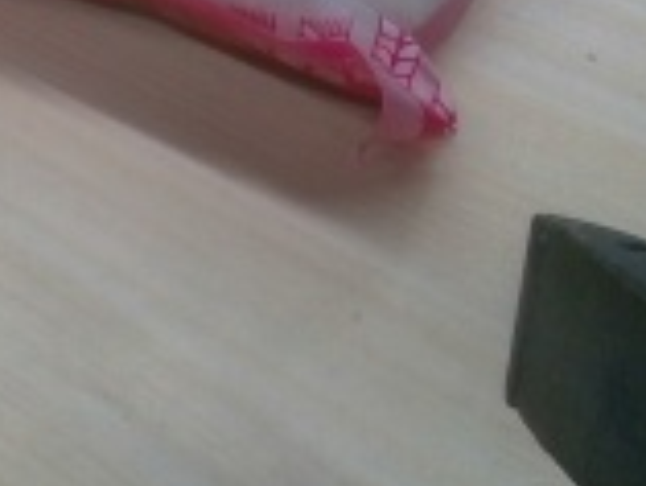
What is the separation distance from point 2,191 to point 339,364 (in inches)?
2.77

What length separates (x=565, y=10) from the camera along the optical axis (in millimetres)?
202

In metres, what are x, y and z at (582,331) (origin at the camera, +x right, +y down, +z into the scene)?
(0.024, 0.008, 0.095)

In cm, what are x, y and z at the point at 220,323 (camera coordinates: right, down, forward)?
(-1.8, 1.4, 15.5)

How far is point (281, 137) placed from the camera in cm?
17.7

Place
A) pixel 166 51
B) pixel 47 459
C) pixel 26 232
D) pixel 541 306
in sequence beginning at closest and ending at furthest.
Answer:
pixel 541 306 → pixel 47 459 → pixel 26 232 → pixel 166 51

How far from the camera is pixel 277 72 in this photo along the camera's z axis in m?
0.185

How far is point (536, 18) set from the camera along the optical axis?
0.655ft

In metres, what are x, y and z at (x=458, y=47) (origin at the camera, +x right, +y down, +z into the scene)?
(0.027, -0.040, 0.194)

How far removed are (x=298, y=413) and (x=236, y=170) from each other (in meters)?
0.049

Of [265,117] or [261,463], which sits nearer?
[261,463]

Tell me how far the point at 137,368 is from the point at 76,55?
0.239ft

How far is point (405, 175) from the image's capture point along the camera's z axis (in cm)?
17.5

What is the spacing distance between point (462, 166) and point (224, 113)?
46 mm

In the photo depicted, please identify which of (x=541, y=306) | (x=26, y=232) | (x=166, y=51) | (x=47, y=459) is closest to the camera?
(x=541, y=306)

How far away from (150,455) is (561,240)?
0.246 ft

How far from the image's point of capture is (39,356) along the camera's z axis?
0.147m

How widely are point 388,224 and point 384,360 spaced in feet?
0.088

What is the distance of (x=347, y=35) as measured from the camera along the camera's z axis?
0.155m

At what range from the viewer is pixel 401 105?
6.34 inches

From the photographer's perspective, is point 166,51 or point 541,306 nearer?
point 541,306

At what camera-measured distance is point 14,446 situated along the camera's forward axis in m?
0.139
